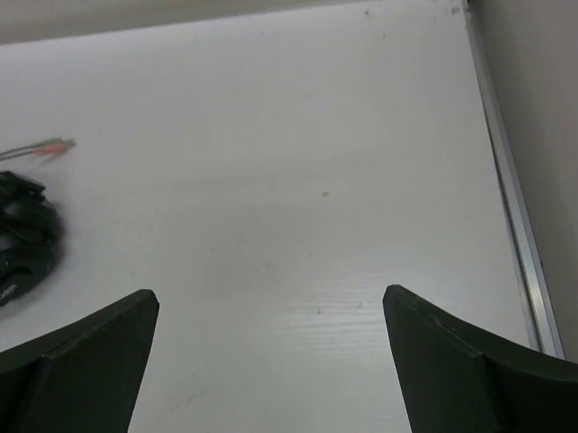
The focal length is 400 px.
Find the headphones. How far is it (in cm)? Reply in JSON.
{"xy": [12, 255], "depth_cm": 36.9}
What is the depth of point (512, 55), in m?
0.444
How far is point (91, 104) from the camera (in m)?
0.500
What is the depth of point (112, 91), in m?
0.503
